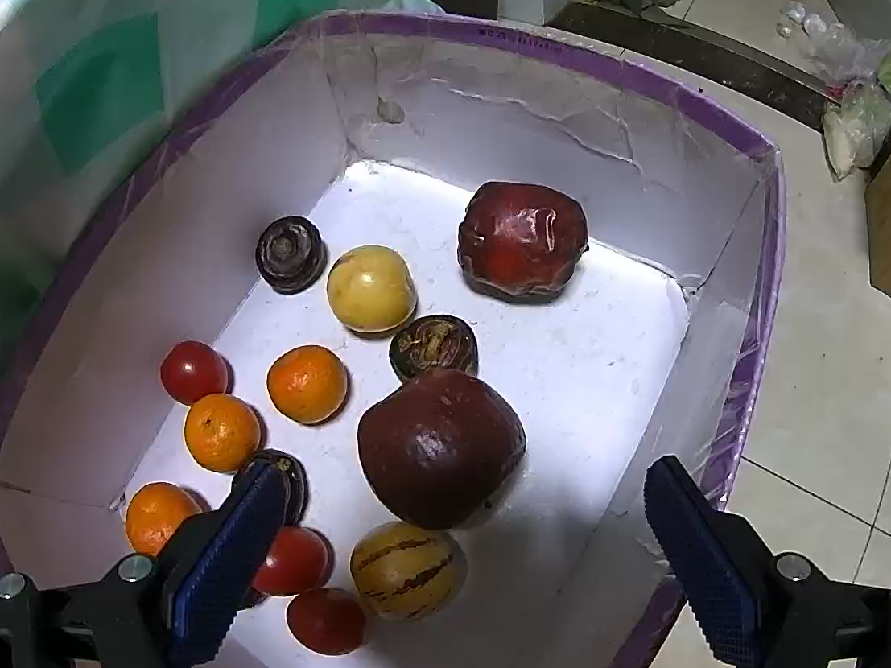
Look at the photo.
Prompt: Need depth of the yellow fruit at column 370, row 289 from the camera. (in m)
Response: about 0.23m

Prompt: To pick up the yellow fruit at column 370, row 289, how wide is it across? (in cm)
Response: about 4cm

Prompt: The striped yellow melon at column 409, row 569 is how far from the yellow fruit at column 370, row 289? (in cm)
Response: about 13cm

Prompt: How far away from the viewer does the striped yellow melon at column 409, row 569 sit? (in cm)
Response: about 18cm

